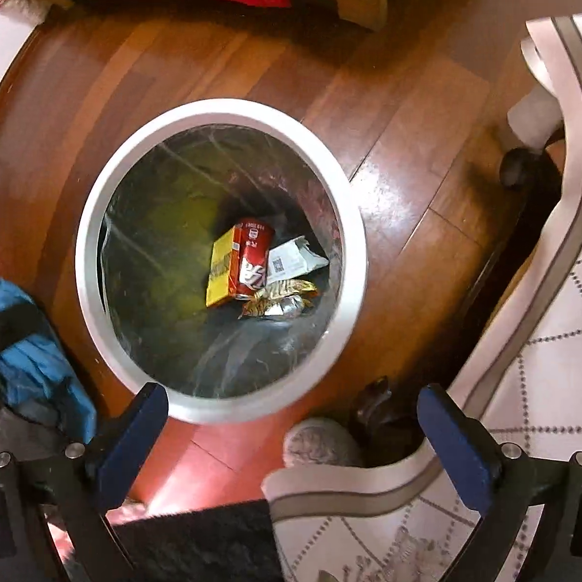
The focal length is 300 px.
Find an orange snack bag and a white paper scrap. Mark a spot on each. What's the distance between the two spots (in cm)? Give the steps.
Orange snack bag: at (282, 297), depth ~ 38.4 cm
White paper scrap: at (294, 258), depth ~ 37.0 cm
Difference across the image ~ 5.1 cm
Depth difference = 38.4 - 37.0 = 1.4 cm
Total distance = sqrt(difference across the image**2 + depth difference**2) = sqrt(5.1**2 + 1.4**2) = 5.3 cm
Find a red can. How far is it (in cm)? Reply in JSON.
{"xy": [254, 260], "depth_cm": 37.8}
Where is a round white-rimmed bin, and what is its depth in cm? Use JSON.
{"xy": [91, 241], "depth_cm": 22.0}
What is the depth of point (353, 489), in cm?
20.4
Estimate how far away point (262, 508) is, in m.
0.253
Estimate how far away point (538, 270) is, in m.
0.164
